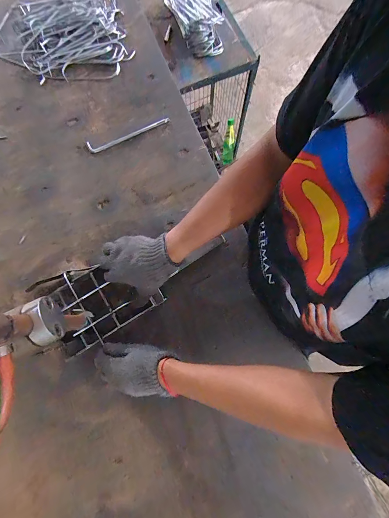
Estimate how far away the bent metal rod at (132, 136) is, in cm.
62.9
